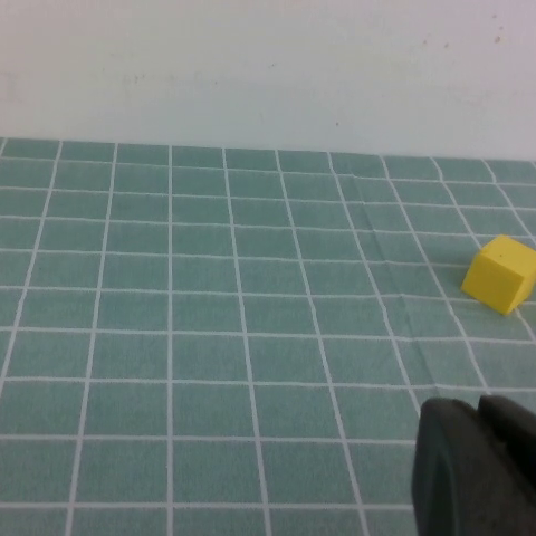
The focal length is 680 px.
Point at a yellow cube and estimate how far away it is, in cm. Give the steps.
Position in the image: (500, 278)
Edges: (488, 303), (518, 242)
Apparent size = √((518 − 488)² + (303 − 242)²) = 68 px
True size ≈ 4.8 cm
Distance from the camera = focal length × true size ÷ apparent size = 680 × 4.8 ÷ 68 = 48.0 cm
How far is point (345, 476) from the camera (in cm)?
35.9
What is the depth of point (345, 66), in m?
0.597
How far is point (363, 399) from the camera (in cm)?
40.3
